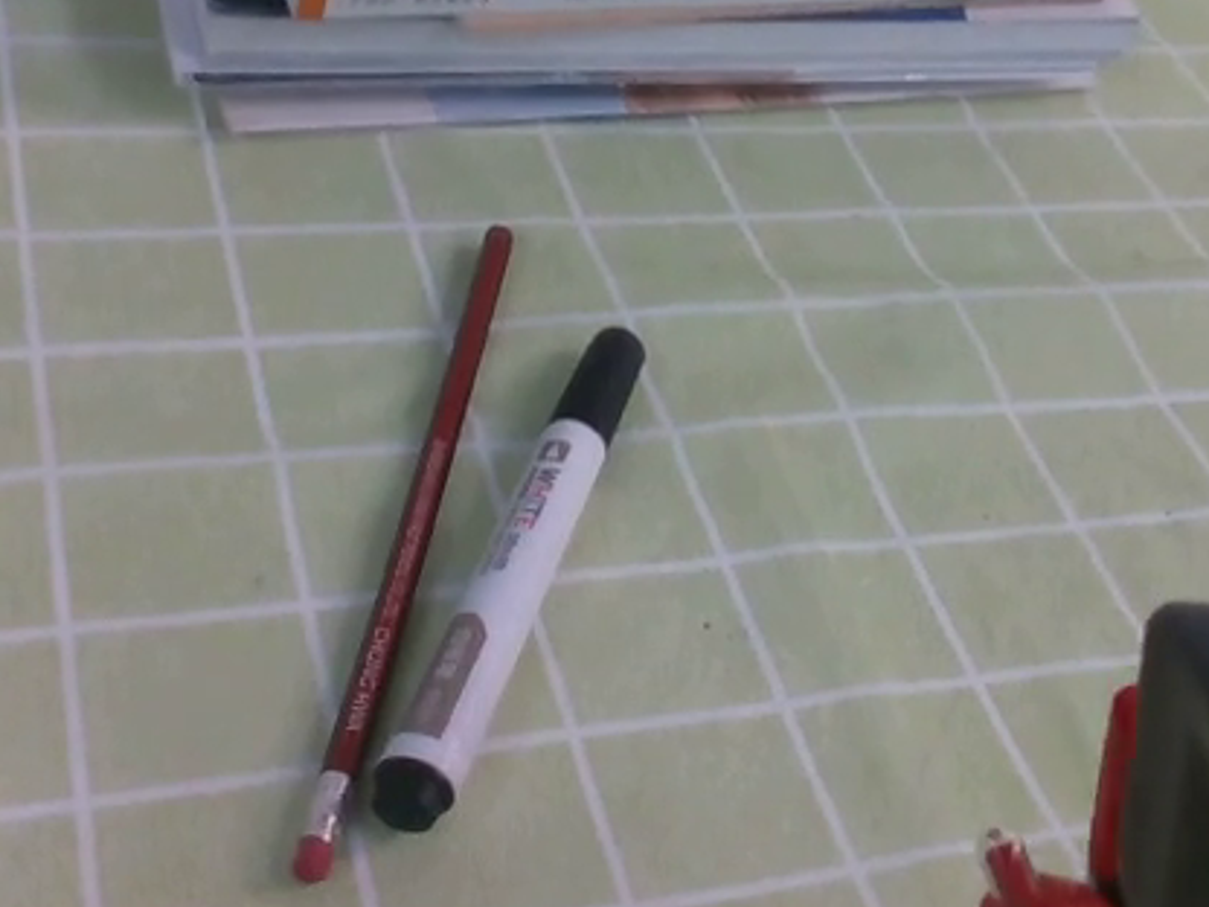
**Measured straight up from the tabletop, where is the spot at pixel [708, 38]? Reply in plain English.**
Relative to the tabletop, the height of the spot at pixel [708, 38] is 2.9 cm.

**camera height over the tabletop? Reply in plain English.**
The lens's height over the tabletop is 30.1 cm.

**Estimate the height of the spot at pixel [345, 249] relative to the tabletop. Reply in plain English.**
Relative to the tabletop, the height of the spot at pixel [345, 249] is 0.0 cm.

